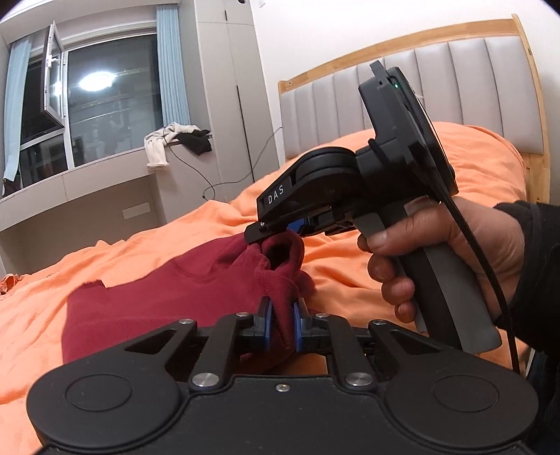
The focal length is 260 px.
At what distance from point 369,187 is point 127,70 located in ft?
9.877

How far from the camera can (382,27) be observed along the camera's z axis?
982 millimetres

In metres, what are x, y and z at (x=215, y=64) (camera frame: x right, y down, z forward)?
(-0.573, -1.403, 1.671)

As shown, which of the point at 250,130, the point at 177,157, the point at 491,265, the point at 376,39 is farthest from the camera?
the point at 250,130

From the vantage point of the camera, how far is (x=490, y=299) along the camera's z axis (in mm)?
124

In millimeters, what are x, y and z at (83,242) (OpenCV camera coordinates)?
(-1718, -4, 1721)

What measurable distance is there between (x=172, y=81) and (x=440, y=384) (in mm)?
2586

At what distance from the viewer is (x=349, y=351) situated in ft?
0.248

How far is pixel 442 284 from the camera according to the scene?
0.136 m

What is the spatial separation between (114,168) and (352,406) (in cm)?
187.1

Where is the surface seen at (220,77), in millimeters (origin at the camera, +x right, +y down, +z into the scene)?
(-528, -1293, 1721)

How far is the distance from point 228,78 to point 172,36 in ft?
3.004

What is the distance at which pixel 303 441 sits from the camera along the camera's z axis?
0.044 metres

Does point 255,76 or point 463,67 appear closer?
point 463,67

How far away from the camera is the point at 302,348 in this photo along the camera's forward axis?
0.101m

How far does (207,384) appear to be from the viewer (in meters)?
0.057

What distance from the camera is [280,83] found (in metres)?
1.506

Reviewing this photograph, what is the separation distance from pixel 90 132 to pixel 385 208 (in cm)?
275.8

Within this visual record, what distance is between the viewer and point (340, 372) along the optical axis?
0.210 ft

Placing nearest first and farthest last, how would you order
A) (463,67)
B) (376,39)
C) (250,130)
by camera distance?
(463,67)
(376,39)
(250,130)

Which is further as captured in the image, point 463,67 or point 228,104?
point 228,104

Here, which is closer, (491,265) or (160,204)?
(491,265)

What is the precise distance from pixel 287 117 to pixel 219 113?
0.623 meters
